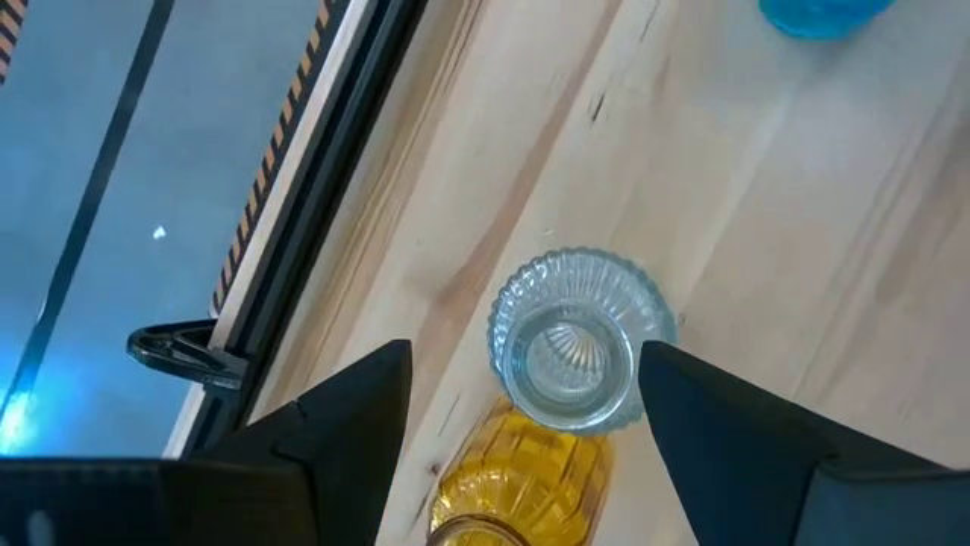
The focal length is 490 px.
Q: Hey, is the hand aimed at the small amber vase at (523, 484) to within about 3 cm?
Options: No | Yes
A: No
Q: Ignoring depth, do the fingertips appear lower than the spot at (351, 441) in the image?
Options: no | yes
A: no
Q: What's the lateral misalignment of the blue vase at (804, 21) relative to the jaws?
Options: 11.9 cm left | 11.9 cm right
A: 11.9 cm right
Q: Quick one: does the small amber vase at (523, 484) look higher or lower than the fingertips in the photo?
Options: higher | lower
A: lower
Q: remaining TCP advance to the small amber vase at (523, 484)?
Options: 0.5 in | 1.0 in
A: 1.0 in
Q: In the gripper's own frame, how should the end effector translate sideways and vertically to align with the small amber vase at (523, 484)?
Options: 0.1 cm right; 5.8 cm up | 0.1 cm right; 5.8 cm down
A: 0.1 cm right; 5.8 cm down
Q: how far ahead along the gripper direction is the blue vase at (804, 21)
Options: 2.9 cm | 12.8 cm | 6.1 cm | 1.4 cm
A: 12.8 cm
